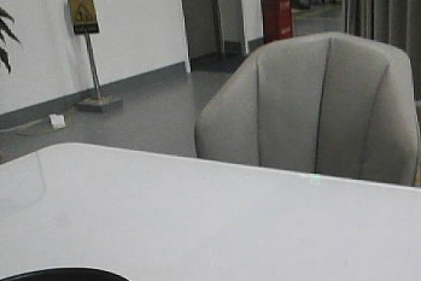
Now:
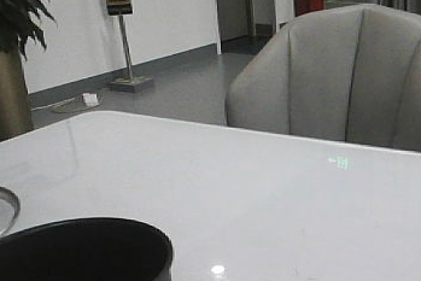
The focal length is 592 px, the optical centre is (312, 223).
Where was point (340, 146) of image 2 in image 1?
[310, 178]
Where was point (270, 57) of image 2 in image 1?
[239, 86]
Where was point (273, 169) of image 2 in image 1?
[243, 202]
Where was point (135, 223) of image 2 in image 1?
[104, 272]
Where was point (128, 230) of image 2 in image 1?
[96, 279]
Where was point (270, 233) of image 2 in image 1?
[241, 271]
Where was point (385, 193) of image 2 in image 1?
[355, 226]
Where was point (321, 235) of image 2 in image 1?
[292, 273]
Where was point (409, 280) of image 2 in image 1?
out of view
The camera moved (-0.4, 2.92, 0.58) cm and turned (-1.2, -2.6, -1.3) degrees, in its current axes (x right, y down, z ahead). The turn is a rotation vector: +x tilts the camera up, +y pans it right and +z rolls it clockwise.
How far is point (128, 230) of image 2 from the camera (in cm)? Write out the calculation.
In image 1: (96, 279)
Lens distortion: small
Without the rotation = (96, 279) rotated by (1.2, 2.6, 1.3) degrees = (125, 261)
Shift in y = 261 - 230 = 31 px
Pixels from centre = 261 - 223 = 38 px
Depth = (focal length × move down - pixels from centre × move ahead) / shift = (592 × 2.92 - 38 × 0.58) / 31 = (1728.64 - 22.04) / 31 = 1706.6 / 31 = 55.1 cm
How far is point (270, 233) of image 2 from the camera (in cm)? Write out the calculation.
In image 1: (241, 271)
Lens distortion: small
Without the rotation = (241, 271) rotated by (1.2, 2.6, 1.3) degrees = (267, 257)
Shift in y = 257 - 233 = 24 px
Pixels from centre = 257 - 223 = 34 px
Depth = (focal length × move down - pixels from centre × move ahead) / shift = (592 × 2.92 - 34 × 0.58) / 24 = (1728.64 - 19.72) / 24 = 1708.92 / 24 = 71.2 cm
